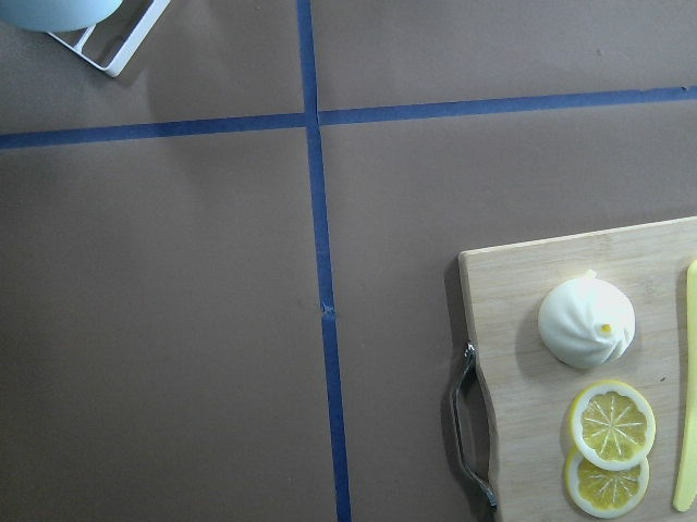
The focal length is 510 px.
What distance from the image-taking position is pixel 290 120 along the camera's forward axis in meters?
0.353

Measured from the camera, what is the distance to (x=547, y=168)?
35.8 centimetres

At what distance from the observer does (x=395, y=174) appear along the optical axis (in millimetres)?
355

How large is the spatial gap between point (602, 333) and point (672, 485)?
14.2 cm

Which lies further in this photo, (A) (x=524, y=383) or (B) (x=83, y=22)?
(A) (x=524, y=383)

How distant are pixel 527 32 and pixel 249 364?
30.5cm

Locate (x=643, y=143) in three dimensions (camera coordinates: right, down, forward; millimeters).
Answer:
(209, -86, 359)

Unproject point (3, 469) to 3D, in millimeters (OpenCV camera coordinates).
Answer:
(-239, 143, 349)

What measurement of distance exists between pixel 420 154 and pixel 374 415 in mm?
187

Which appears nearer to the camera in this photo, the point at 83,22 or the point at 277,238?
the point at 83,22

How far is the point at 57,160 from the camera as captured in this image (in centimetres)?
34.8

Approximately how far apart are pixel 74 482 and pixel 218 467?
10.0cm

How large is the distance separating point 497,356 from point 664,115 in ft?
0.688

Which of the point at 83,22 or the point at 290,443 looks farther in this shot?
the point at 290,443

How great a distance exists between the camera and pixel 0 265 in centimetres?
34.7

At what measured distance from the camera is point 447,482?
36.0 centimetres

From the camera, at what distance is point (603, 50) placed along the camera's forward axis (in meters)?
0.358

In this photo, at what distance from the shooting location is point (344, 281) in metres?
0.356

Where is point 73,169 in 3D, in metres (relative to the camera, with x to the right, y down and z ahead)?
(-0.190, -0.065, 0.348)

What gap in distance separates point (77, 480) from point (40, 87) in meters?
0.273

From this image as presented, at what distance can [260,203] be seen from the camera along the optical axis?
1.158ft
